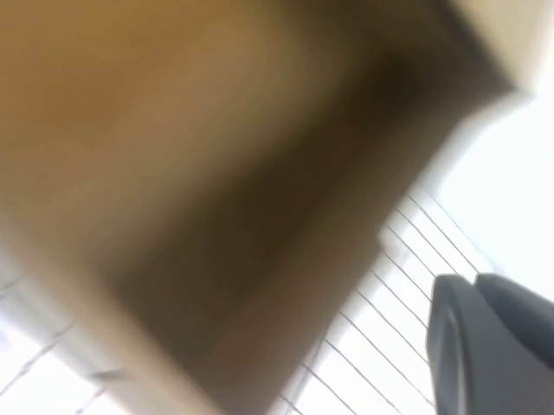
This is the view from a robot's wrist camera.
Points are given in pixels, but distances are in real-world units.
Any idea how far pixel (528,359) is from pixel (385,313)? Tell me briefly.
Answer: distance from pixel (528,359) to pixel (385,313) is roughly 536 millimeters
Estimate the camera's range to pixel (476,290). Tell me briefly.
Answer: The distance from the camera to pixel (476,290) is 100 millimeters.
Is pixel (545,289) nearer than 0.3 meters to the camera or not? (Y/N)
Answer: N
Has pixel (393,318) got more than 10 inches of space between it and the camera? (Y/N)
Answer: Y
